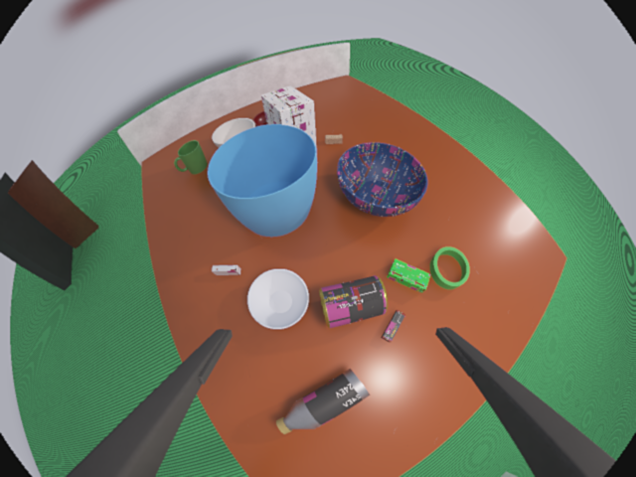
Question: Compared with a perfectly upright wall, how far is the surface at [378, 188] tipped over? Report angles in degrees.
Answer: ~90°

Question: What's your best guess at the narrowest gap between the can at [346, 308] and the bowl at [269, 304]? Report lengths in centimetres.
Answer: ~2.0cm

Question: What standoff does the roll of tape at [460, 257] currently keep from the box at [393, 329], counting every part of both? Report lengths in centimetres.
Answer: ~10.4cm

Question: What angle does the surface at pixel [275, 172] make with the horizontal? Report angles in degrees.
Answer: ~76°

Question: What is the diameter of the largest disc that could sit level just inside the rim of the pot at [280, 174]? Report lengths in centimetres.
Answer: ~21.0cm

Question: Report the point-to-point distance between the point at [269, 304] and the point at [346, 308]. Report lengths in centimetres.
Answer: ~16.1cm

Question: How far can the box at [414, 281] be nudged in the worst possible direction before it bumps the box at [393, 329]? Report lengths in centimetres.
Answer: ~5.7cm

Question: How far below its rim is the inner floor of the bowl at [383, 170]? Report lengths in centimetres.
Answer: ~8.4cm

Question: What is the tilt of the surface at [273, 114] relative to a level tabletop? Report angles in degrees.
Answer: ~89°

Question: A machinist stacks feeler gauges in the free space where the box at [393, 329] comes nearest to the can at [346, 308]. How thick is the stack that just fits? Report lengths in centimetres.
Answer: ~2.5cm

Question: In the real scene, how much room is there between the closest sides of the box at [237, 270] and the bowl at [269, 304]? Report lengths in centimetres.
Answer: ~5.1cm

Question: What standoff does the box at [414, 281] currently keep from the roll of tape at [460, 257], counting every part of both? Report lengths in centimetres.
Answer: ~1.4cm

